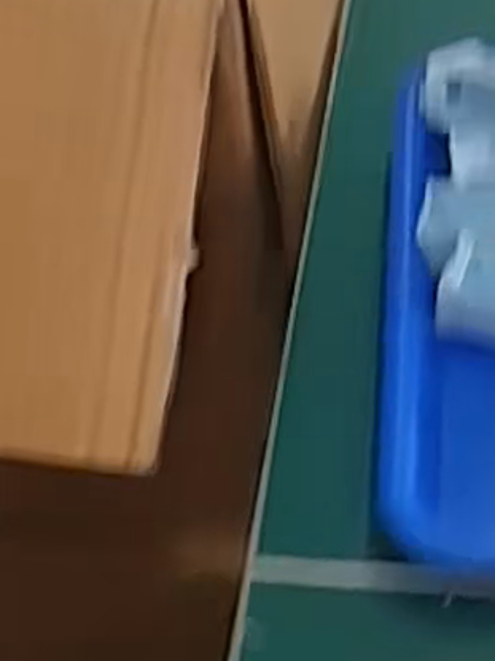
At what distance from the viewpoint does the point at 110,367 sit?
424mm

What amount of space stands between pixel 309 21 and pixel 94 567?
359 mm

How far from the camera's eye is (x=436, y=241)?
0.45 m

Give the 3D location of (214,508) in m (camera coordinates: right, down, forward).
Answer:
(-0.020, 0.111, 0.754)

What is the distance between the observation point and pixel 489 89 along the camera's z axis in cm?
49.2

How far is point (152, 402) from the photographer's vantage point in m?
0.43

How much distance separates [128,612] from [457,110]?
16.49 inches

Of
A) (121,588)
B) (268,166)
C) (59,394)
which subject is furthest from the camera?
(121,588)

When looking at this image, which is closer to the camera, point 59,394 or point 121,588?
point 59,394

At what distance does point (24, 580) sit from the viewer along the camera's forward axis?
0.77m

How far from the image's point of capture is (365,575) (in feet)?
1.32

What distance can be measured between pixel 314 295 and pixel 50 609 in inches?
10.31

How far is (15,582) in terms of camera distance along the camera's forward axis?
0.77 m

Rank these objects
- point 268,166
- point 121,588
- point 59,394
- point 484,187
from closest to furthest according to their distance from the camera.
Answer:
point 59,394
point 484,187
point 268,166
point 121,588

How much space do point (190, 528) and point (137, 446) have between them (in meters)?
0.34

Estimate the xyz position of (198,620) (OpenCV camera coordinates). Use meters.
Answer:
(-0.031, 0.184, 0.772)

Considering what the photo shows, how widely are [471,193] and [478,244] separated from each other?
0.03 meters

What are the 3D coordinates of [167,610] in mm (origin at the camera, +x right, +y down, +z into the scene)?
(-50, 177, 771)

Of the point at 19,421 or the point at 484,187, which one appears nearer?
the point at 19,421

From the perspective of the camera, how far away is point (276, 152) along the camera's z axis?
521 mm

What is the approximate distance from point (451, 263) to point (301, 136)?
0.12 m

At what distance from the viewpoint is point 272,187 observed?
0.53 m
